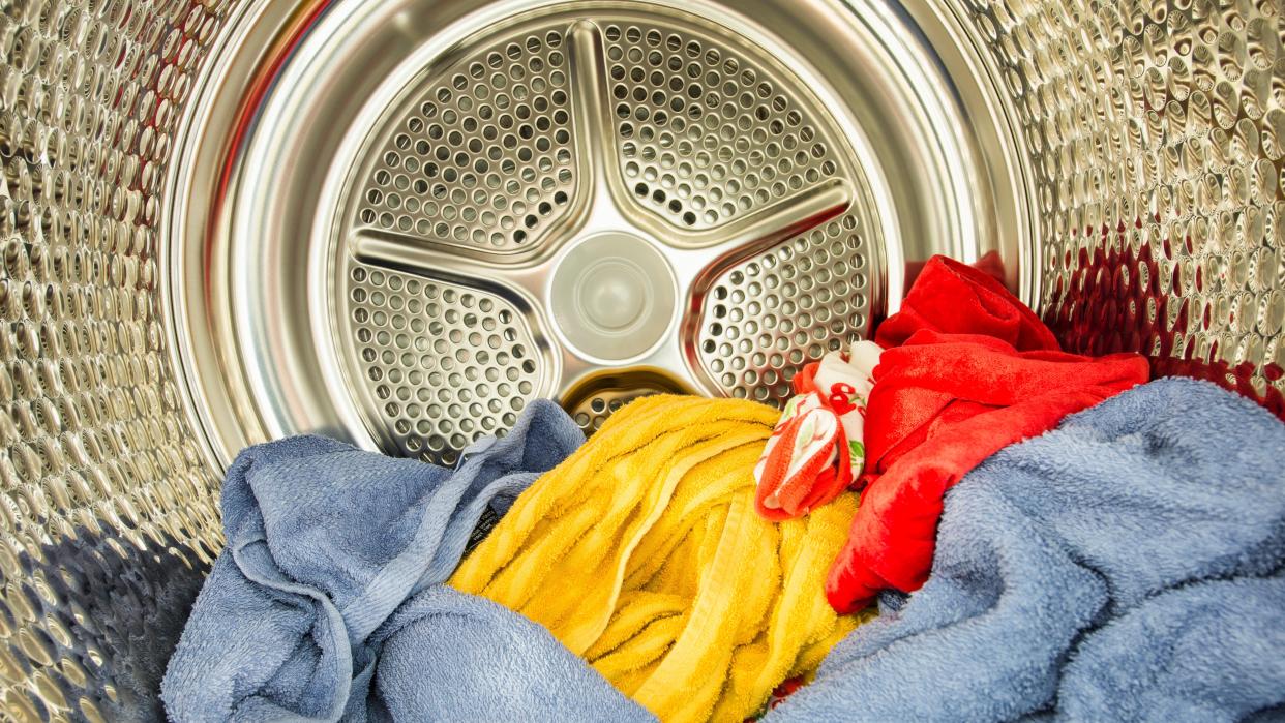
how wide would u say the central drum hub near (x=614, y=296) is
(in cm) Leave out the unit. 9
